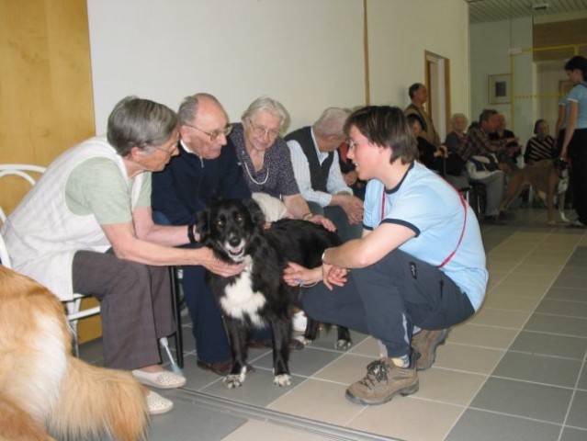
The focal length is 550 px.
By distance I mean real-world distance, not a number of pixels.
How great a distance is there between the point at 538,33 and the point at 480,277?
9.82m

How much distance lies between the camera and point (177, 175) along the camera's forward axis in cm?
255

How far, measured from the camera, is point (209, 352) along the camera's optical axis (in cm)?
247

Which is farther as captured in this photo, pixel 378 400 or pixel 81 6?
pixel 81 6

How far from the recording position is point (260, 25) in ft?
13.4

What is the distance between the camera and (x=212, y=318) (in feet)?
8.09

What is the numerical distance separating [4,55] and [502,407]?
98.7 inches

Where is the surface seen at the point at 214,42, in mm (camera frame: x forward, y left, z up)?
(3643, 523, 1176)

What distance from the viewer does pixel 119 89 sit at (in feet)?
9.76

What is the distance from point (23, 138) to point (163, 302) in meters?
1.06

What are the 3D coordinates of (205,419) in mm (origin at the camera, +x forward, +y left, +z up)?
(1979, 317, -715)

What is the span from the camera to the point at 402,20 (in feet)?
21.8

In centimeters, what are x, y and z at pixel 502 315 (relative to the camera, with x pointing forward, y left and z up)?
(308, -117, -53)

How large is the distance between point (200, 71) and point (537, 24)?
8.97m

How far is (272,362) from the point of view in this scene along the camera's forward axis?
256cm

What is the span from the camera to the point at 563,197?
681 centimetres

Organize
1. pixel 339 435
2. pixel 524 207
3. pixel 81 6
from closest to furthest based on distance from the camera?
1. pixel 339 435
2. pixel 81 6
3. pixel 524 207

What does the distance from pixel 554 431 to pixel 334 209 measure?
6.97ft

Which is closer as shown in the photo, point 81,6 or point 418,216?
point 418,216

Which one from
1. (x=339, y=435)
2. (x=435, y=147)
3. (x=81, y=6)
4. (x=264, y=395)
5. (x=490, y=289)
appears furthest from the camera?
(x=435, y=147)

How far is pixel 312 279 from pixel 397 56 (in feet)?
16.1

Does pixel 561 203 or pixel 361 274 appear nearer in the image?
pixel 361 274

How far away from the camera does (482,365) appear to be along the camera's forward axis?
238 centimetres
